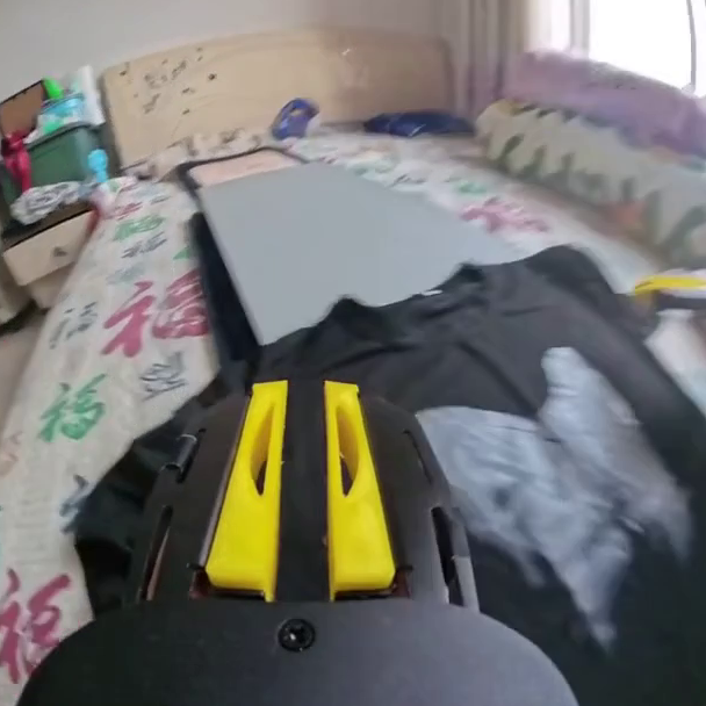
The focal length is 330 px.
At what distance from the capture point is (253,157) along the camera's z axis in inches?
57.07

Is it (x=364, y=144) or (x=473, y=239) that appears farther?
(x=364, y=144)

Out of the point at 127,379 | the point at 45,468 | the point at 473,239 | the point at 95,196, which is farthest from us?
the point at 95,196

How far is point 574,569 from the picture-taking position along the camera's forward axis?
22.1cm

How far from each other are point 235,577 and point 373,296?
0.479 meters

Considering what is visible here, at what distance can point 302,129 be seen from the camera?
6.123ft

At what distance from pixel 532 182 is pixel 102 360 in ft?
5.295

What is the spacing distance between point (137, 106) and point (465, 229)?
212.4cm

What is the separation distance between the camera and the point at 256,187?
102.8 cm

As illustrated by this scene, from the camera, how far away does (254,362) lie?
0.407m

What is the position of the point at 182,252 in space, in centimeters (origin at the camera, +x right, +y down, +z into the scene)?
(-40.8, -25.4, 71.1)

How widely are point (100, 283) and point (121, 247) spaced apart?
21.5cm

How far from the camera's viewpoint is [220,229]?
75.5cm

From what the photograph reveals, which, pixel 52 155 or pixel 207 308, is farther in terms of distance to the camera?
pixel 52 155

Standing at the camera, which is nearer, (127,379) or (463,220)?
(127,379)

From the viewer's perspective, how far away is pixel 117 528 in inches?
8.72

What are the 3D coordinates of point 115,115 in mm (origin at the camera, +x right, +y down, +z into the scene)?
(-1402, -1543, 1379)

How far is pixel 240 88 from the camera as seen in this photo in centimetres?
165.6

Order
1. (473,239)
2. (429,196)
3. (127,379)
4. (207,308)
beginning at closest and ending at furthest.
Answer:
(127,379)
(207,308)
(473,239)
(429,196)

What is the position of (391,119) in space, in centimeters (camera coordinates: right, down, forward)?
(29.9, -153.5, 185.7)

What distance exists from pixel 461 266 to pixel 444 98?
104.53 inches

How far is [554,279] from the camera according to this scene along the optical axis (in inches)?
21.73

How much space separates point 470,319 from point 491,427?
17.6cm
